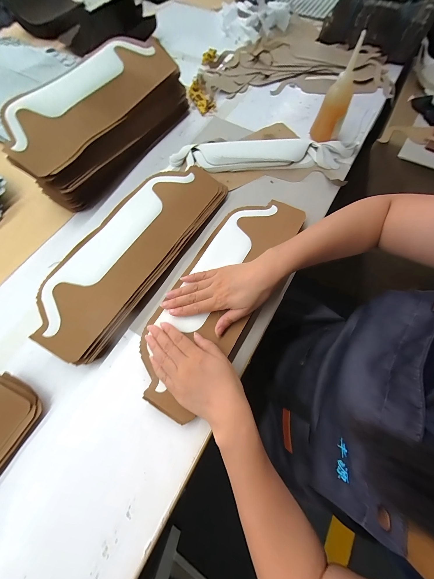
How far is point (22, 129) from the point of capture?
37.7cm

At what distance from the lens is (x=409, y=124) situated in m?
0.58

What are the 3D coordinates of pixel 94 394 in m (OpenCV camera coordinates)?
(-0.188, 0.161, 0.334)

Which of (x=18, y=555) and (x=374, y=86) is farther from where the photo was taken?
(x=374, y=86)

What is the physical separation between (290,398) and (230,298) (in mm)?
225

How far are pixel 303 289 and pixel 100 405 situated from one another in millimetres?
519

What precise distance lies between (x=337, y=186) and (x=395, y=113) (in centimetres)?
39.2

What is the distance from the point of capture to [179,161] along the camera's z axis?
0.49m

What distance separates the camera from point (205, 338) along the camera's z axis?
1.094 feet

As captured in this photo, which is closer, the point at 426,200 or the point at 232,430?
the point at 232,430

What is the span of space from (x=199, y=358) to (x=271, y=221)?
29.1cm

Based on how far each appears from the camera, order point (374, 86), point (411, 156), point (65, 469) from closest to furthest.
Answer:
point (65, 469) < point (411, 156) < point (374, 86)

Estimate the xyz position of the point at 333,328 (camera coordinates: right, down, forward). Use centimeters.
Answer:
(23.6, 7.8, 44.0)

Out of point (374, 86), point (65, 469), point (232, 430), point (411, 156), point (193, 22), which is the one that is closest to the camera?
point (232, 430)

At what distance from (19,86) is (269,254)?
799 mm

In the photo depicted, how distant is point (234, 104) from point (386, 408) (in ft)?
2.39

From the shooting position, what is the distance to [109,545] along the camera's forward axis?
0.26 meters

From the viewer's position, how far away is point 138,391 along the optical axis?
33.2cm

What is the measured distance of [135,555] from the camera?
0.26 meters

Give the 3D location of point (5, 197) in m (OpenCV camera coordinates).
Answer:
(-0.448, -0.195, 0.460)

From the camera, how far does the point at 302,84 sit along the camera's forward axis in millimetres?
640

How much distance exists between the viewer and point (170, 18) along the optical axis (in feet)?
2.51

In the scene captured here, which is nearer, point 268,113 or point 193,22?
point 268,113
